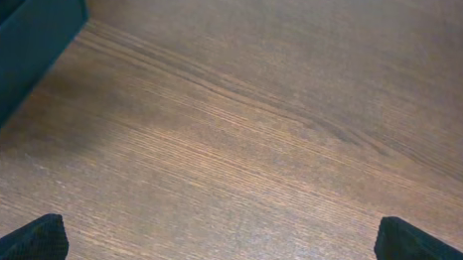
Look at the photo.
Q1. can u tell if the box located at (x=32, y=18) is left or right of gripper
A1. left

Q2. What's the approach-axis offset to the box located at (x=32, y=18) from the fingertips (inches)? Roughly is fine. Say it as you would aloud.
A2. eight inches

